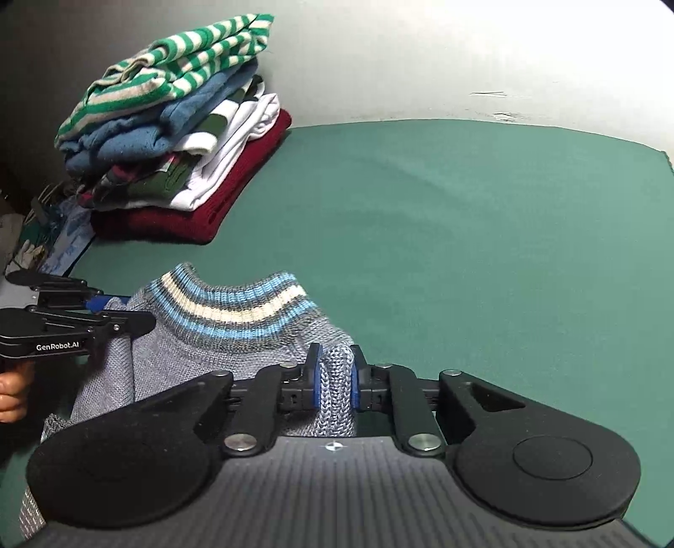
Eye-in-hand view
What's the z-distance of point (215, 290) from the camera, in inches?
8.3 in.
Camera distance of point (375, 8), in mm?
251 mm.
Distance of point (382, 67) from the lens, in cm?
31.2 cm.
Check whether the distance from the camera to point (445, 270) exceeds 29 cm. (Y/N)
N.
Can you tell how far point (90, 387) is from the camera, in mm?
181 mm.
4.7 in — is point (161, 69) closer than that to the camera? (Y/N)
N.
